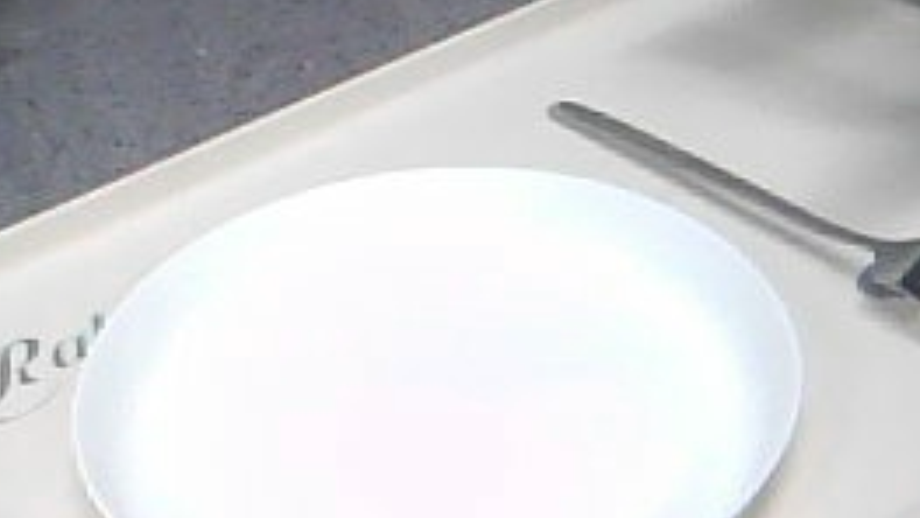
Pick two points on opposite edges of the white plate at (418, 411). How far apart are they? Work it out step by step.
Real span ≈ 18.0 cm
Edge pixels: (75, 413), (795, 413)
Apparent span = 795 - 75 = 720 px
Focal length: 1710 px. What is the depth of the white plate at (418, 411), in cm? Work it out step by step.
Depth = focal length × real span / apparent span = 1710 × 18.0 / 720 = 42.8 cm
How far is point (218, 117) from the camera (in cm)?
59.1
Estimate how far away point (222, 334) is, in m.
0.477
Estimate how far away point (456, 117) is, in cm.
56.9
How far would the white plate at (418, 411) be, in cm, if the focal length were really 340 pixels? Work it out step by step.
Depth = focal length × real span / apparent span = 340 × 18.0 / 720 = 8.5 cm
